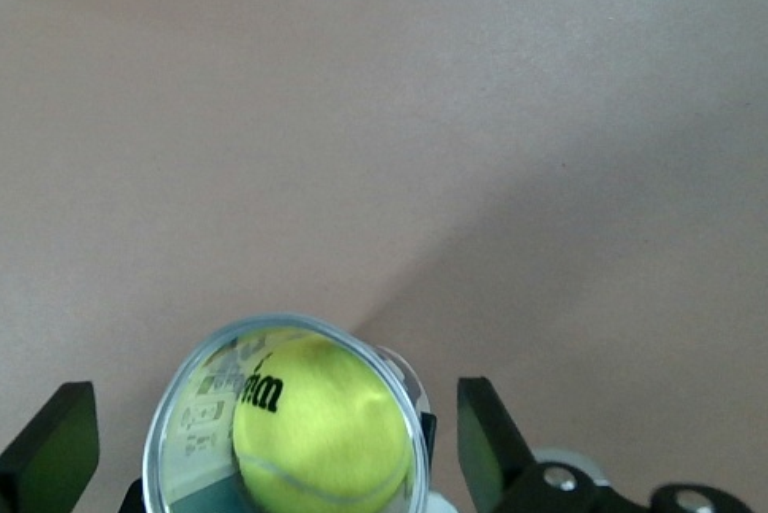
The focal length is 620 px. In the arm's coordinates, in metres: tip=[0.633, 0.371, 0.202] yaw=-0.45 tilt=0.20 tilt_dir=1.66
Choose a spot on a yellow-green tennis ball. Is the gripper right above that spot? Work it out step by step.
Yellow-green tennis ball: at (322, 448)
Where the gripper would land: (287, 370)
Gap right in the picture ≈ 0.010 m
Gap up in the picture ≈ -0.019 m
Picture right, in the arm's axes = (cos(yaw), sin(yaw)) = (cos(-0.45), sin(-0.45)) = (0.900, -0.435)
Picture up, in the arm's axes = (-sin(yaw), cos(yaw)) = (0.435, 0.900)
Move = gap right × picture right + gap up × picture up = 0.010 × (0.900, -0.435) + (-0.019) × (0.435, 0.900) = (0.001, -0.021) m
Goal = tip + move = (0.633, 0.371) + (0.001, -0.021) = (0.634, 0.350) m
Length of the move = √(0.001² + (-0.021)²) = 0.021 m
Lined up (within 0.02 m)? 0.021 ≥ 0.02, so no
